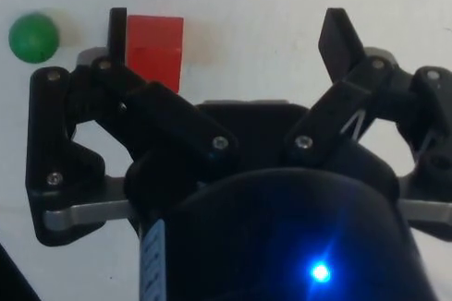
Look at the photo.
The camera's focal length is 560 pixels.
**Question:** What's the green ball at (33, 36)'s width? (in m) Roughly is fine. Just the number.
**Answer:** 0.04

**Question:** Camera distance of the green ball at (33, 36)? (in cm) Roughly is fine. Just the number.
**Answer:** 48

